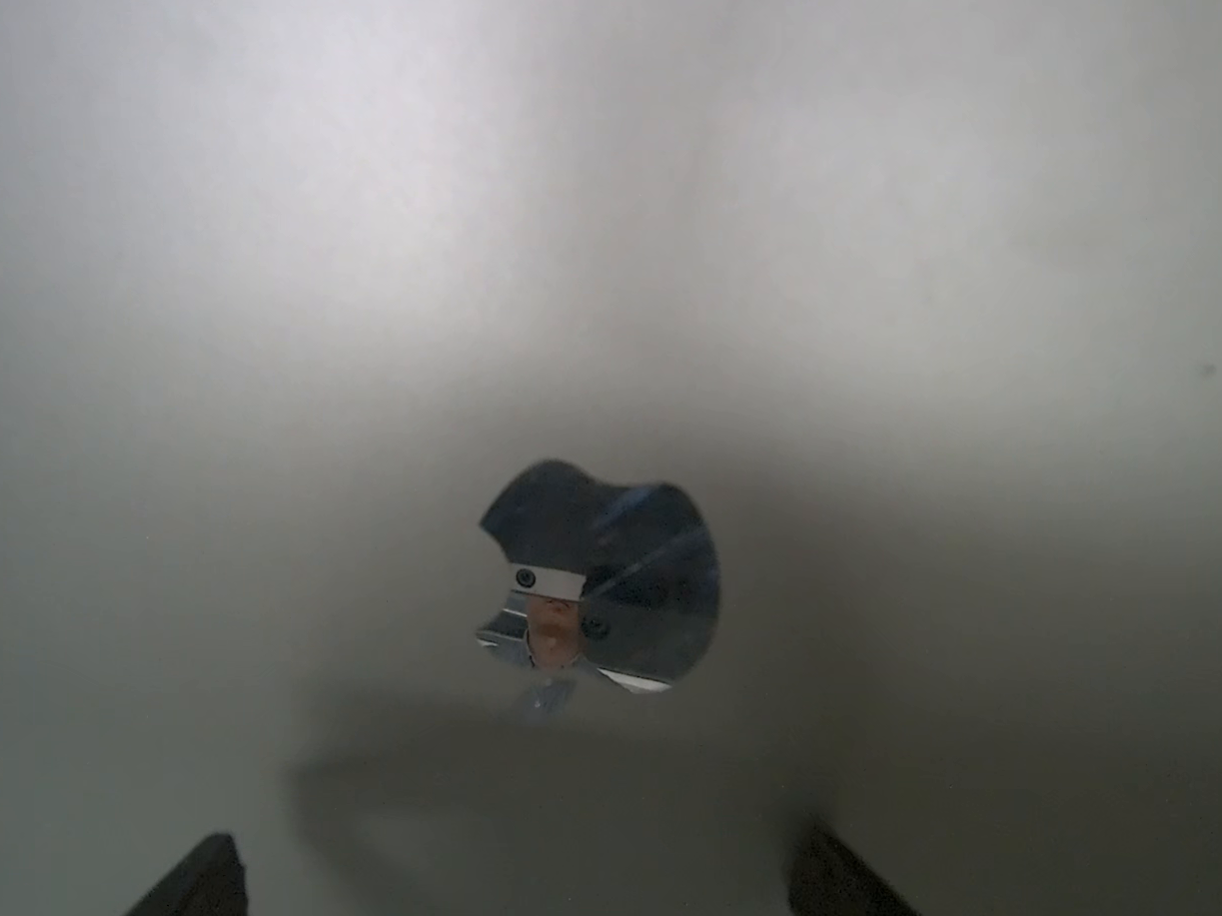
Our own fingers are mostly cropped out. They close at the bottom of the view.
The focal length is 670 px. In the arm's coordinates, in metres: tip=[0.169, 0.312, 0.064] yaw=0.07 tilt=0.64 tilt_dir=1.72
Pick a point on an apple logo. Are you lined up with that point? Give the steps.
Apple logo: at (611, 607)
Where the gripper would land if lowered vertically: (525, 848)
Offset right in the image: about 0.011 m
Offset up in the image: about 0.034 m
Image right, in the arm's axes = (cos(yaw), sin(yaw)) = (cos(0.07), sin(0.07)) = (0.998, 0.070)
Image up, in the arm's axes = (-sin(yaw), cos(yaw)) = (-0.070, 0.998)
Move = offset right * image right + offset up * image up = 0.011 * (0.998, 0.070) + 0.034 * (-0.070, 0.998) = (0.009, 0.035) m
Target = tip + move = (0.169, 0.312) + (0.009, 0.035) = (0.178, 0.347) m
Distance to move = sqrt(0.009^2 + 0.035^2) = 0.036 m
Lined up (within 0.02 m)? 0.036 >= 0.02, so no
